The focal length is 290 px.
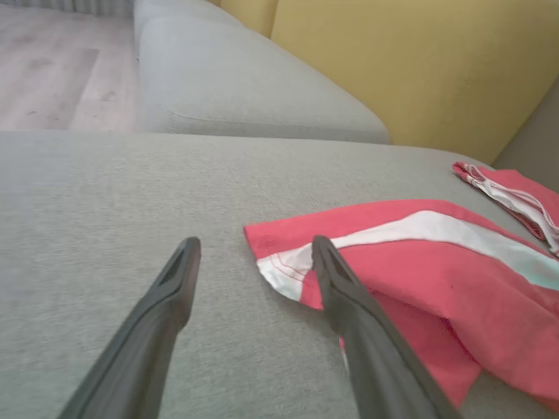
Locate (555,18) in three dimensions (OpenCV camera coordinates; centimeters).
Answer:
(54.5, -37.8, 57.9)

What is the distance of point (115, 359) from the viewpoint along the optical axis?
2.19 inches

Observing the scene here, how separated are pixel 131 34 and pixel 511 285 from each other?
287.7cm

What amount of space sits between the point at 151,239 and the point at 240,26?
4.993 feet

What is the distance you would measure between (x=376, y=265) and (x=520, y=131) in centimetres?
86.3

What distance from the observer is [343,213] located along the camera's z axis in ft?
0.721

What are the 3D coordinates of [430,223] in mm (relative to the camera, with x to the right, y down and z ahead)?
(99, 10, 195)

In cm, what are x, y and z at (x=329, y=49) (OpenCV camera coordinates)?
(16.9, -54.8, 100.9)

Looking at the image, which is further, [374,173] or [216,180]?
[374,173]

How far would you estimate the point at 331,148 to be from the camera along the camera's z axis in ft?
1.405

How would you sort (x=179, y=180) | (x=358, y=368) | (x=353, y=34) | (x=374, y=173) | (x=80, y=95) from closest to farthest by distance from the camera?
(x=358, y=368) → (x=179, y=180) → (x=374, y=173) → (x=353, y=34) → (x=80, y=95)

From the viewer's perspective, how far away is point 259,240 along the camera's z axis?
203mm

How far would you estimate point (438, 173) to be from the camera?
43.9 centimetres

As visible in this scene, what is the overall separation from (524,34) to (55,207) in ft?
2.681

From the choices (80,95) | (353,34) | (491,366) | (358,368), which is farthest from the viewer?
(80,95)

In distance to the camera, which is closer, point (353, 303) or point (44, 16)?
point (353, 303)

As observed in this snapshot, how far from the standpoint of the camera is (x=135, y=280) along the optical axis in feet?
0.562

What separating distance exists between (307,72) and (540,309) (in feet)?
2.638

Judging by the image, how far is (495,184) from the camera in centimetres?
41.4

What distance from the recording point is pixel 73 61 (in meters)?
1.504

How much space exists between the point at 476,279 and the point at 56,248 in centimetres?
25.9

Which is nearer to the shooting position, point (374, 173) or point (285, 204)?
point (285, 204)

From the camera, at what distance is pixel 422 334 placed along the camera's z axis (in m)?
0.158
